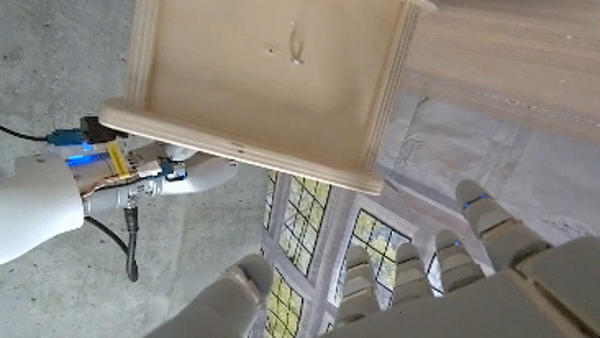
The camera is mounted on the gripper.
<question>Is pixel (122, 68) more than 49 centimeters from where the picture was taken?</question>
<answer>yes</answer>
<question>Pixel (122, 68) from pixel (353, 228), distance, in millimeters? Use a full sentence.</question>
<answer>Going straight from pixel (122, 68) to pixel (353, 228) covers 658 millimeters.</answer>
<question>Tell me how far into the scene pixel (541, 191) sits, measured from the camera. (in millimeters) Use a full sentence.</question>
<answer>Relative to the camera, pixel (541, 191) sits at a depth of 638 millimeters.</answer>
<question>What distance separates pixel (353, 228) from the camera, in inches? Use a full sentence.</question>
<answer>The distance from the camera to pixel (353, 228) is 37.4 inches.</answer>
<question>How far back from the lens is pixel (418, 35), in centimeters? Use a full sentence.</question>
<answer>In camera coordinates, pixel (418, 35) has a depth of 31.5 centimeters.</answer>
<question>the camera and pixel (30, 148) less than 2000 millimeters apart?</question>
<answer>yes</answer>
